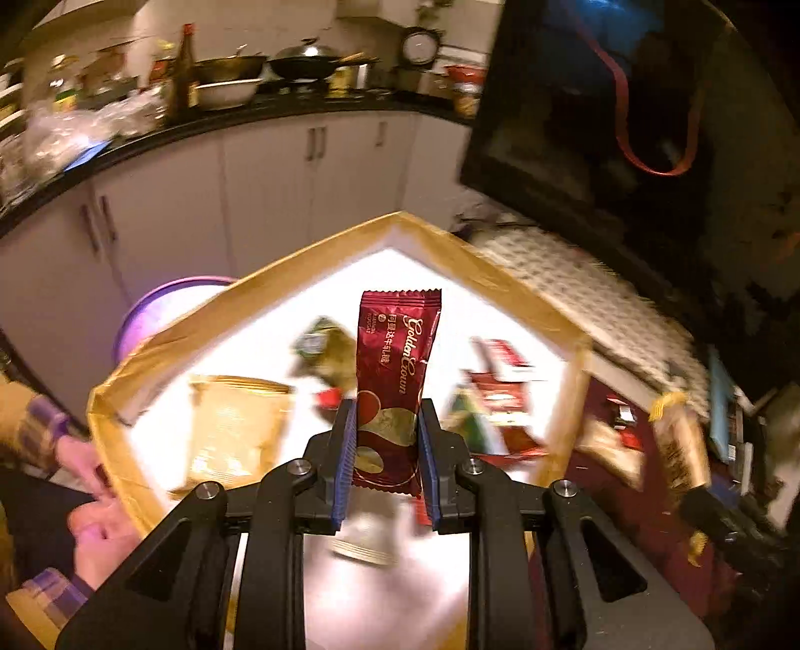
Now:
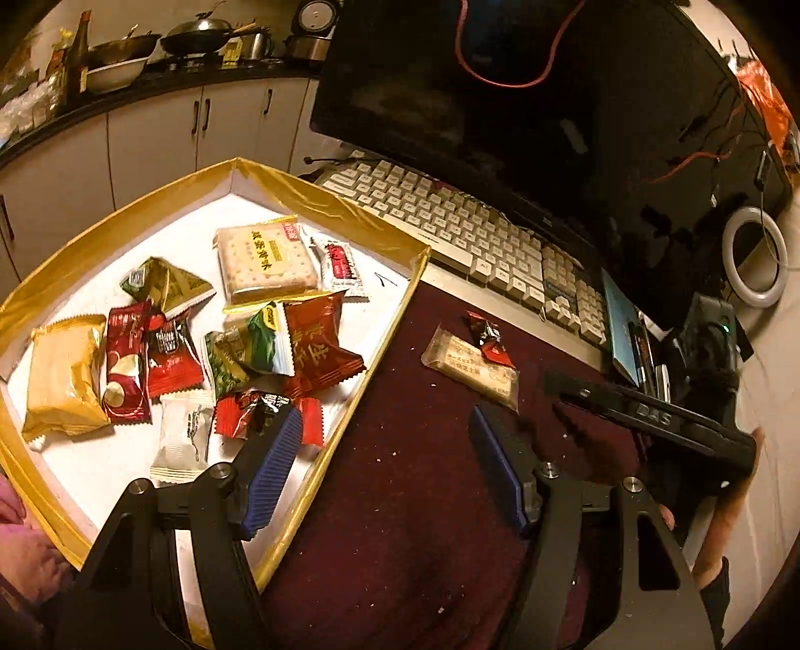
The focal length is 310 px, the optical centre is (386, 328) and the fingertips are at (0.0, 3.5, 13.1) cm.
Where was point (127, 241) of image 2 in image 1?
[284, 292]
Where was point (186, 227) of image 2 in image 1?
[348, 283]
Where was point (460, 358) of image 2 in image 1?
[602, 443]
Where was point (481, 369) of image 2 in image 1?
[618, 453]
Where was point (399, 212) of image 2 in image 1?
[547, 284]
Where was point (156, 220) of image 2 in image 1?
[315, 272]
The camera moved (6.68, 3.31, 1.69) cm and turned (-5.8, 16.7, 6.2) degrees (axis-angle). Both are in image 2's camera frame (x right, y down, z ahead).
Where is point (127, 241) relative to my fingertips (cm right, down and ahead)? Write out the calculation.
Match in image 1: (284, 292)
Lens distortion: too large to triangulate
Estimated depth ≈ 18.1 cm
Right of the camera ≈ -21.4 cm
Down from the camera ≈ -7.2 cm
Offset = (right, down, depth) - fingertips = (-21.4, -7.2, 18.1) - (0.0, 3.5, 13.1) = (-21.4, -10.7, 5.0) cm
Is that point where the fingertips would close? no
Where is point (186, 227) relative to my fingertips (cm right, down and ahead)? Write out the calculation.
Match in image 1: (348, 283)
Lens distortion: too large to triangulate
Estimated depth ≈ 23.0 cm
Right of the camera ≈ -18.3 cm
Down from the camera ≈ -9.2 cm
Offset = (right, down, depth) - fingertips = (-18.3, -9.2, 23.0) - (0.0, 3.5, 13.1) = (-18.3, -12.7, 9.9) cm
Is that point where the fingertips would close? no
